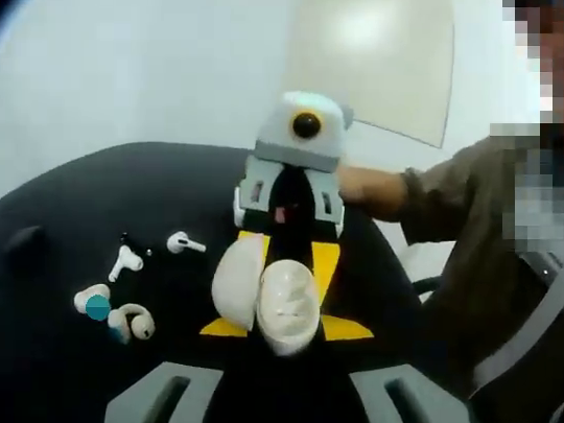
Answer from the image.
### Range to the point at (287, 305)?
A: 8.7 cm
B: 15.9 cm
A: 8.7 cm

### Tell me how far into the scene the point at (310, 183) sits, measured from the camera.
A: 47.2 cm
B: 12.5 cm
C: 19.5 cm
D: 30.4 cm
C: 19.5 cm

### Distance of the point at (241, 92) from the lens?
A: 40.7 cm
B: 60.1 cm
B: 60.1 cm

### how far behind the point at (366, 180), depth-wise, is the point at (117, 107)?
A: 10.1 cm
B: 21.0 cm
B: 21.0 cm

